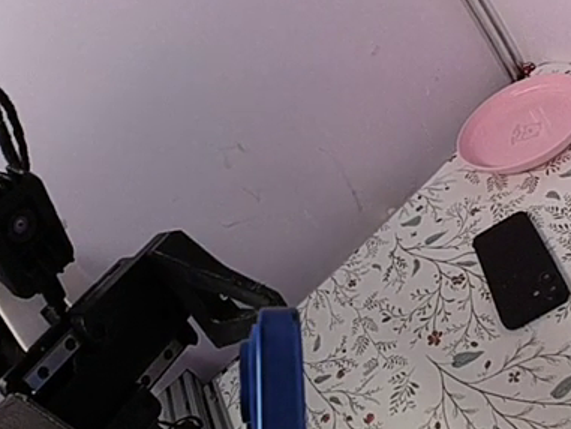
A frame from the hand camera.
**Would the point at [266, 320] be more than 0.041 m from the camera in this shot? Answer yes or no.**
Yes.

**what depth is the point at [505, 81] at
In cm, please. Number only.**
81.0

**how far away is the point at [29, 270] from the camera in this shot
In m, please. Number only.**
0.202

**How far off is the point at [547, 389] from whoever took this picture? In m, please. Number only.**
0.366

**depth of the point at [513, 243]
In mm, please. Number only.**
504

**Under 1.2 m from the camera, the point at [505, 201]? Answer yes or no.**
Yes.

